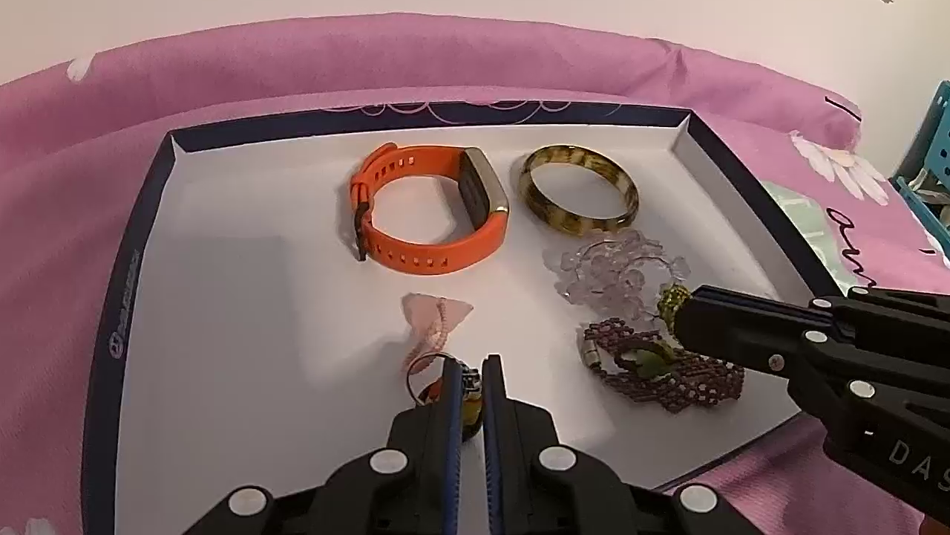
From the image, the width of the orange watch near [482, 192] is estimated at 0.061 metres.
Relative to the camera, the orange watch near [482, 192] sits at a depth of 0.185 metres.
